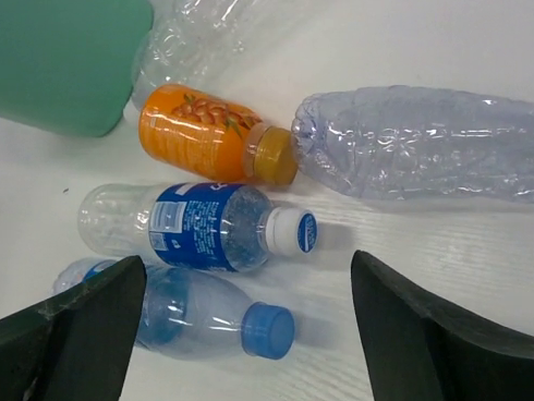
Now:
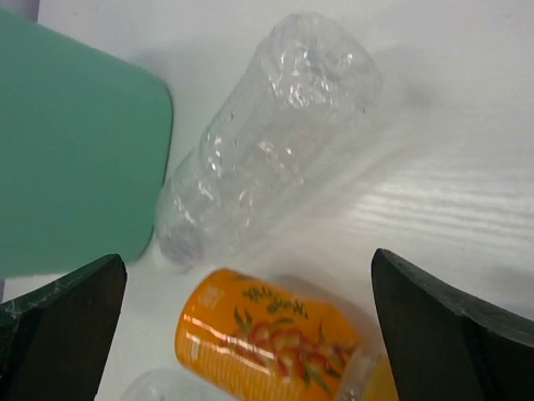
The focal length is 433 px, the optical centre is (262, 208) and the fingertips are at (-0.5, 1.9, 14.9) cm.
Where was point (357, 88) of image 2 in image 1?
out of view
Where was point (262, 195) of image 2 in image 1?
[213, 33]
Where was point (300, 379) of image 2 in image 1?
[222, 125]
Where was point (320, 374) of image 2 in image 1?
[236, 123]
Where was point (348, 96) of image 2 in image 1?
out of view
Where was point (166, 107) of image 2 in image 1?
[148, 15]
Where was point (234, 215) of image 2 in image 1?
[192, 49]
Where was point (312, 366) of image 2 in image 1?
[231, 118]
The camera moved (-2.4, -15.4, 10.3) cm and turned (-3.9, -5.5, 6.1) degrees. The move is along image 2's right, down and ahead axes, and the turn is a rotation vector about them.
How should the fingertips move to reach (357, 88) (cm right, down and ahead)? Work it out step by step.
Same point in image 1: out of view, so can't triangulate
Depth by eye ≈ 21.8 cm
Right of the camera = (x - centre x) * depth / focal length = (357 - 262) * 21.8 / 433 = 4.8 cm
Down from the camera = (y - centre y) * depth / focal length = (88 - 208) * 21.8 / 433 = -6.0 cm
From the fingertips = (right, down, depth) - fingertips = (4.8, -6.0, 21.8) - (-0.5, 1.9, 14.9) = (5.3, -7.9, 6.9) cm
Between the fingers? no
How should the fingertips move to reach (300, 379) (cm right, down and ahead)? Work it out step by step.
Same point in image 1: (222, 125)
Lens distortion: small
Corrected for the turn = (222, 125) rotated by (3.9, 5.5, -6.1) degrees = (253, 97)
Shift in y = 97 - 379 = -282 px
Pixels from centre = 97 - 208 = -111 px
Depth = (focal length * move down - pixels from centre * move ahead) / shift = (433 * (-15.4) - (-111) * 10.3) / (-282) = (-6668.2 - (-1143.3)) / (-282) = -5524.9 / (-282) = 19.6 cm
Right of the camera = (x - centre x) * depth / focal length = (300 - 262) * 19.6 / 433 = 1.7 cm
Down from the camera = (y - centre y) * depth / focal length = (379 - 208) * 19.6 / 433 = 7.7 cm
From the fingertips = (right, down, depth) - fingertips = (1.7, 7.7, 19.6) - (-0.5, 1.9, 14.9) = (2.2, 5.8, 4.7) cm
Between the fingers? no
